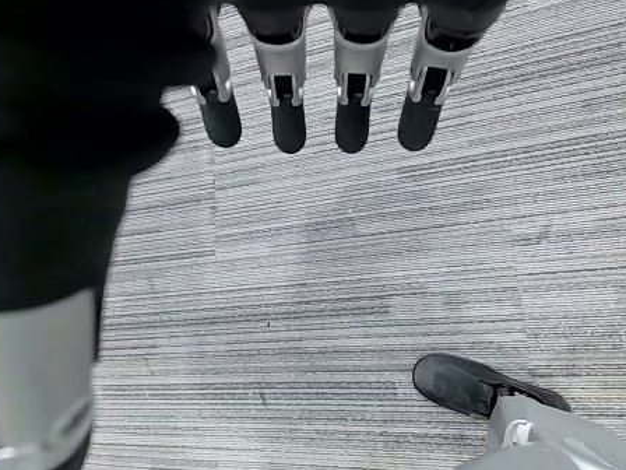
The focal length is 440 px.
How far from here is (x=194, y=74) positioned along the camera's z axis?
0.062 metres

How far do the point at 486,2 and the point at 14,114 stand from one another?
8.3 centimetres

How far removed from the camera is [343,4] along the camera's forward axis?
0.265 feet

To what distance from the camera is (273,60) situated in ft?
0.477

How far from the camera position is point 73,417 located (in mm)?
72

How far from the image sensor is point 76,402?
0.071m

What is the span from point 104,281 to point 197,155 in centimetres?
62.6

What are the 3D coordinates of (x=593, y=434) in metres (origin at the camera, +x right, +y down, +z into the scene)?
(0.186, 0.132, 0.294)

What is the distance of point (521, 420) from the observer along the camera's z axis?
310 mm

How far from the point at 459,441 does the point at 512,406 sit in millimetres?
177

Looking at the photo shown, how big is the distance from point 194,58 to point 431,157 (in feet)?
1.760

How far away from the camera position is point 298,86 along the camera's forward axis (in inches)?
6.49

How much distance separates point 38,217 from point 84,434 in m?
0.044

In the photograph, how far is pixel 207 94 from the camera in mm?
151

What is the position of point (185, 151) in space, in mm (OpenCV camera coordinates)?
(-195, -127, 673)

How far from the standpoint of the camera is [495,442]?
34.1cm

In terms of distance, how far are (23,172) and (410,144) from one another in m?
0.160

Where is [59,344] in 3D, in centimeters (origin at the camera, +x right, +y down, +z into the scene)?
(-3.6, 1.6, 6.4)
